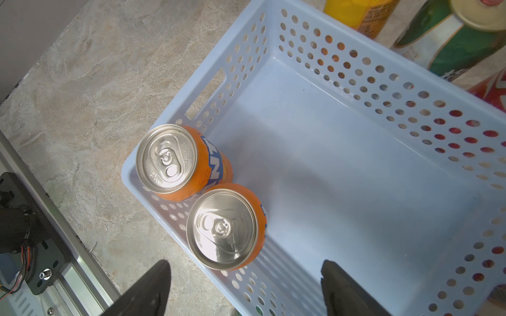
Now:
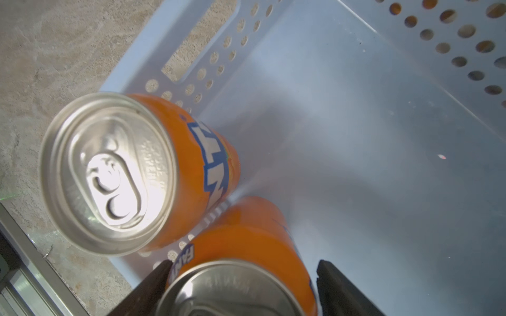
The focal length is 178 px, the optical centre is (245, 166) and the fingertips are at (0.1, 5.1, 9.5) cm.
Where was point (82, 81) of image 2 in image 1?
[126, 124]
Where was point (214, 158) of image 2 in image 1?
[213, 153]
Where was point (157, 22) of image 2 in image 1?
[190, 83]
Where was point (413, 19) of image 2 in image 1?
[328, 76]
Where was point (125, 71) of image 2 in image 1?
[166, 115]
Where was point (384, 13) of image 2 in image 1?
[312, 73]
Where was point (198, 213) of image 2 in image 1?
[206, 178]
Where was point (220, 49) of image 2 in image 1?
[217, 99]
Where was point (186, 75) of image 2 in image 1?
[197, 115]
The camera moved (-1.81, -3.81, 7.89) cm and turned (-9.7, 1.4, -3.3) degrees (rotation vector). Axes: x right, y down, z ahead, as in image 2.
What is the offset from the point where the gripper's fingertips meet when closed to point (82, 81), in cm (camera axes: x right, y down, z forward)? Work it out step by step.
In image 1: (126, 124)
Lens distortion: small
With the camera's turn undone = (126, 124) rotated by (9.7, -1.4, 3.3) degrees = (116, 82)
Parallax in x = 116 - 82 = 34 px
Pixels from centre = 116 - 245 = -129 px
Depth = (focal length * move right - pixels from centre * move ahead) / parallax = (178 * (-1.81) - (-129) * 7.89) / 34 = (-322.18 - (-1017.81)) / 34 = 695.63 / 34 = 20.5 cm
Right of the camera ~ -18.8 cm
Down from the camera ~ -9.2 cm
From the fingertips = (right, down, depth) - fingertips = (-18.8, -9.2, 20.5) - (0.1, 5.1, 9.5) = (-18.9, -14.3, 11.0) cm
If I closed now, would that point be between the fingertips? no
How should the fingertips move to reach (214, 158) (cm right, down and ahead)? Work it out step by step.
In image 1: (213, 153)
Lens distortion: small
With the camera's turn undone = (213, 153) rotated by (9.7, -1.4, 3.3) degrees = (209, 120)
Parallax in y = 120 - 158 = -38 px
Pixels from centre = 120 - 166 = -46 px
Depth = (focal length * move down - pixels from centre * move ahead) / parallax = (178 * (-3.81) - (-46) * 7.89) / (-38) = (-678.18 - (-362.94)) / (-38) = -315.24 / (-38) = 8.3 cm
Right of the camera = (x - centre x) * depth / focal length = (214 - 245) * 8.3 / 178 = -1.4 cm
Down from the camera = (y - centre y) * depth / focal length = (158 - 166) * 8.3 / 178 = -0.4 cm
From the fingertips = (right, down, depth) - fingertips = (-1.4, -0.4, 8.3) - (0.1, 5.1, 9.5) = (-1.5, -5.5, -1.2) cm
If I closed now, would that point be between the fingertips? no
